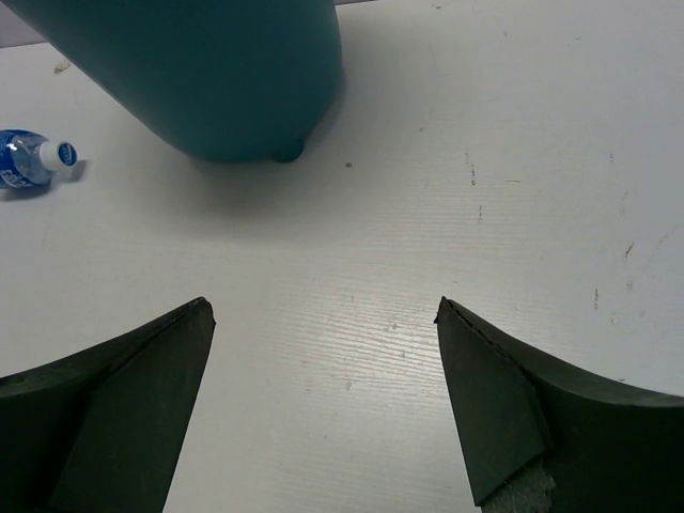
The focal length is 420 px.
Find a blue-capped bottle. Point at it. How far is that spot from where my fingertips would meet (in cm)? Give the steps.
Where the fingertips would meet: at (324, 309), depth ≈ 14.9 cm
Blue-capped bottle: at (32, 159), depth ≈ 45.1 cm
Ahead = object depth - fingertip depth = 45.1 - 14.9 = 30.2 cm
Right of the fingertips ≈ -33.1 cm
Down from the fingertips ≈ -12.9 cm
Distance = sqrt(ahead^2 + right^2 + down^2) = sqrt(30.2^2 + (-33.1)^2 + (-12.9)^2) = 46.6 cm
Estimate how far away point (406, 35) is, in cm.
43.1
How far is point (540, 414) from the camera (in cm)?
7.3
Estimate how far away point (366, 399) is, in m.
0.31
